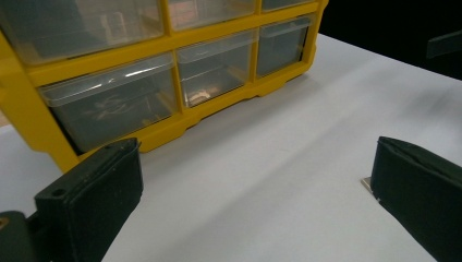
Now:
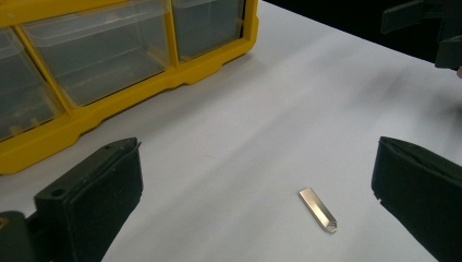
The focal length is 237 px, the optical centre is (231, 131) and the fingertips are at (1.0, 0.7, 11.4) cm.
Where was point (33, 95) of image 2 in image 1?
[154, 98]
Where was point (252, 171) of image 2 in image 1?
[321, 163]
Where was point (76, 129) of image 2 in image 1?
[184, 124]
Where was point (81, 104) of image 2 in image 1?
[189, 106]
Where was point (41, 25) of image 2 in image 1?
[185, 49]
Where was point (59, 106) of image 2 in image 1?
[175, 106]
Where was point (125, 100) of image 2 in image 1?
[217, 105]
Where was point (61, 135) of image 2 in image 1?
[175, 128]
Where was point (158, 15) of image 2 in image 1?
[248, 43]
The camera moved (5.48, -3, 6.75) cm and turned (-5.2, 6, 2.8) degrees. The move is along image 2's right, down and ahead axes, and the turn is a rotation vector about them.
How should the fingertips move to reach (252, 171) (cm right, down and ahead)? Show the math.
Match in image 1: (321, 163)
Lens distortion: small
Without the rotation = (321, 163) rotated by (5.2, -6, -2.8) degrees = (294, 137)
Shift in x = 294 − 252 = 42 px
Pixels from centre = 294 − 231 = 63 px
Depth = (focal length × move right − pixels from centre × move ahead) ÷ shift = (237 × 5.48 − 63 × 6.75) ÷ 42 = (1298.76 − 425.25) ÷ 42 = 873.51 ÷ 42 = 20.8 cm
Right of the camera = (x − centre x) × depth ÷ focal length = (252 − 231) × 20.8 ÷ 237 = 1.8 cm
Down from the camera = (y − centre y) × depth ÷ focal length = (171 − 131) × 20.8 ÷ 237 = 3.5 cm
Offset = (right, down, depth) − fingertips = (1.8, 3.5, 20.8) − (1.0, 0.7, 11.4) = (0.8, 2.8, 9.4) cm
Between the fingers? no
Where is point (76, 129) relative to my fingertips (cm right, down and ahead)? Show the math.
Match in image 1: (184, 124)
Lens distortion: small
Without the rotation = (184, 124) rotated by (5.2, -6, -2.8) degrees = (156, 105)
Shift in x = 156 − 76 = 80 px
Pixels from centre = 156 − 231 = -75 px
Depth = (focal length × move right − pixels from centre × move ahead) ÷ shift = (237 × 5.48 − (-75) × 6.75) ÷ 80 = (1298.76 − (-506.25)) ÷ 80 = 1805.01 ÷ 80 = 22.6 cm
Right of the camera = (x − centre x) × depth ÷ focal length = (76 − 231) × 22.6 ÷ 237 = -14.8 cm
Down from the camera = (y − centre y) × depth ÷ focal length = (129 − 131) × 22.6 ÷ 237 = -0.2 cm
Offset = (right, down, depth) − fingertips = (-14.8, -0.2, 22.6) − (1.0, 0.7, 11.4) = (-15.8, -0.9, 11.2) cm
Between the fingers? no
